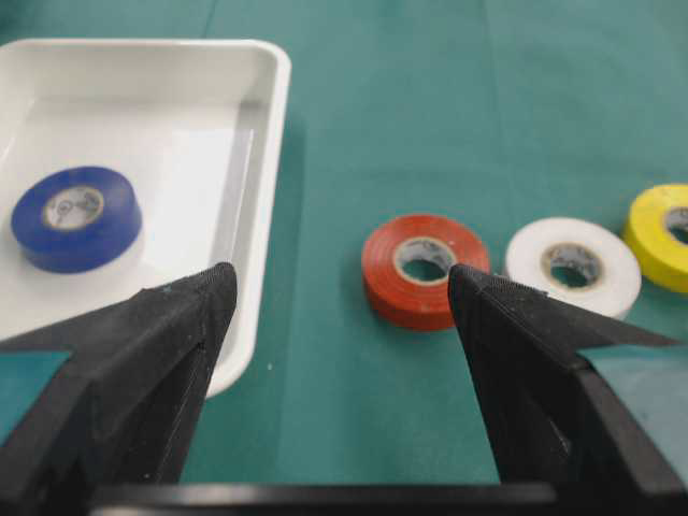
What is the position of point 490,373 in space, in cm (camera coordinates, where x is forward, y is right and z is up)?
(13.9, 3.2, -2.5)

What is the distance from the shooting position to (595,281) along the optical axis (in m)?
0.399

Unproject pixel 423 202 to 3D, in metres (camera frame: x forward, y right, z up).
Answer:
(0.460, 0.060, 0.034)

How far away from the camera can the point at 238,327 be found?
1.158 ft

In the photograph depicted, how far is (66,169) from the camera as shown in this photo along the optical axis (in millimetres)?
451

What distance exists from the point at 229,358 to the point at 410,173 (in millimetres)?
206

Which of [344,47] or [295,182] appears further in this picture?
[344,47]

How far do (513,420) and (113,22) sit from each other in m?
0.576

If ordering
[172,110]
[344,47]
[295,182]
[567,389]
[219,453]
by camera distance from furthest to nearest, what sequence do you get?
[344,47]
[172,110]
[295,182]
[219,453]
[567,389]

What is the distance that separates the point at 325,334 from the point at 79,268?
0.158 m

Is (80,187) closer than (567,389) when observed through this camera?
No

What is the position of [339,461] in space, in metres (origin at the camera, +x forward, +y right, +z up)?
(0.347, 0.003, -0.106)

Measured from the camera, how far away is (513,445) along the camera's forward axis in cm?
12.7

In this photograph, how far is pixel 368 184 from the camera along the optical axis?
1.547ft

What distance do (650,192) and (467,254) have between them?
0.440 feet

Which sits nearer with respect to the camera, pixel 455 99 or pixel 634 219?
pixel 634 219

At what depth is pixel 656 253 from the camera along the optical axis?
406 mm

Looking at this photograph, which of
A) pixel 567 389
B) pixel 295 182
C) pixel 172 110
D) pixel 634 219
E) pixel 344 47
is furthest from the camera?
pixel 344 47

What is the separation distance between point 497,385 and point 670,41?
546 millimetres

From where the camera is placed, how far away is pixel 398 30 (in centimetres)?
58.9

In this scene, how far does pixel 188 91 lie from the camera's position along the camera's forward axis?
1.725 ft

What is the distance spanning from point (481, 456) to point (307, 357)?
107 mm

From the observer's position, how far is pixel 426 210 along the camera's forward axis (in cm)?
45.6
